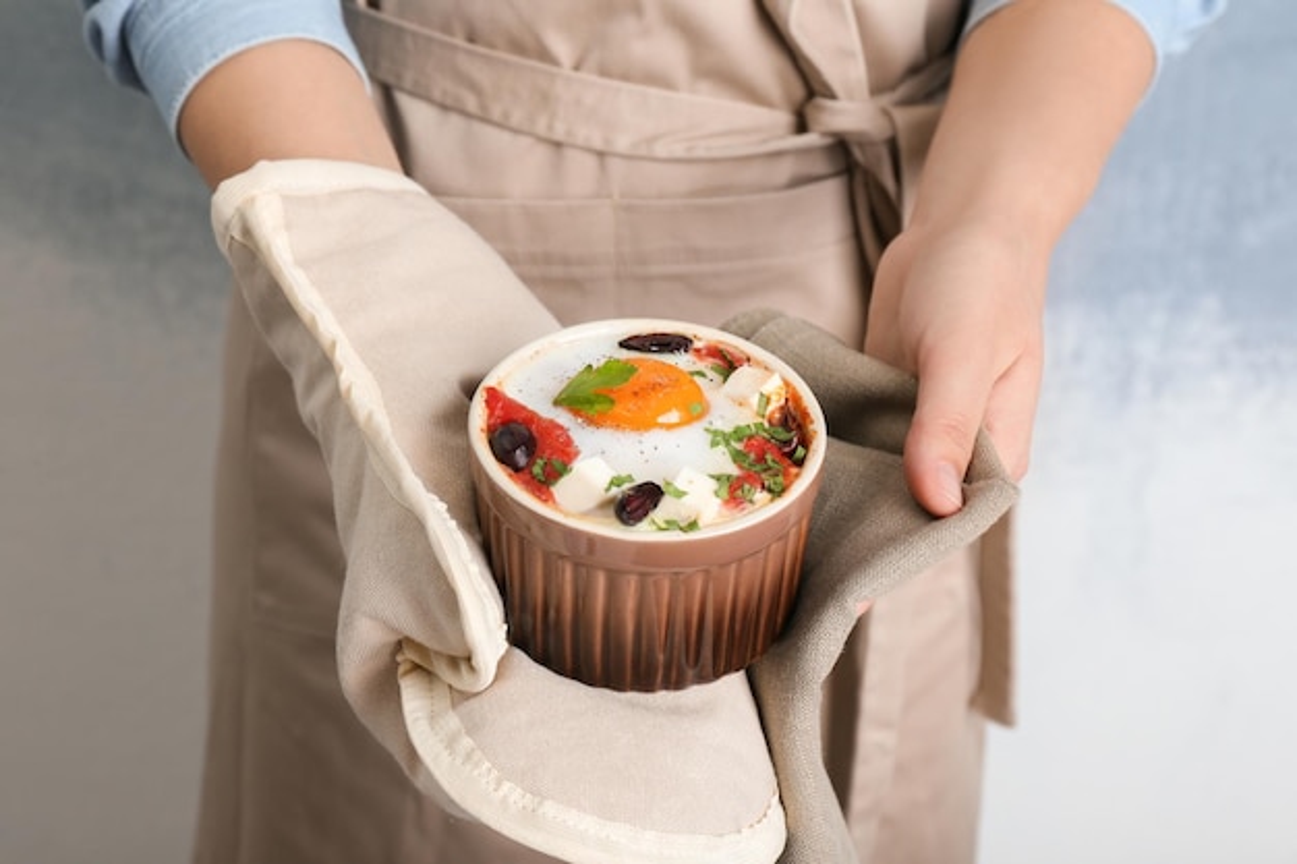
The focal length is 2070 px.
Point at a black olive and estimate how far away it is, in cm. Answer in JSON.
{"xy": [657, 342], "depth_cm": 58.0}
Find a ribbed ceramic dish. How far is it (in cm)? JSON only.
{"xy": [643, 572], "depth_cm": 53.1}
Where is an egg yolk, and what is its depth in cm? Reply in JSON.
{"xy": [651, 398], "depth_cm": 55.1}
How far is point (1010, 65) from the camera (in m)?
0.671
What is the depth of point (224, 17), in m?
0.645
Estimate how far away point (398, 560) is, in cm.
52.5
